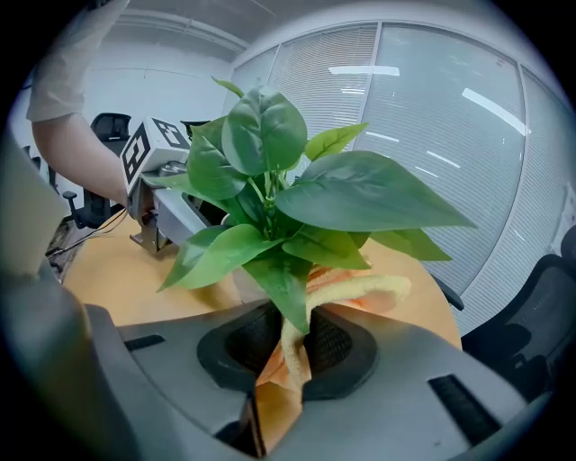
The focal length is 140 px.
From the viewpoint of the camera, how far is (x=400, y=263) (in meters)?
0.366

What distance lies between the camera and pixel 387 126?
0.607 metres

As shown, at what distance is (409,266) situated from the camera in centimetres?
36.4

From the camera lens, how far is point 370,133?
2.240 ft

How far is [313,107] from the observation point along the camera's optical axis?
850 mm

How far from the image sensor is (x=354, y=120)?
709mm

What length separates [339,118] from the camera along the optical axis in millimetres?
760

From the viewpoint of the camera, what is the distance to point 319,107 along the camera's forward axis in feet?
2.705

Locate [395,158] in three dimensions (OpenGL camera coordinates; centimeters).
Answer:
(62.6, 42.3, -63.3)

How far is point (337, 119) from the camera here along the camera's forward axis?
2.527 feet
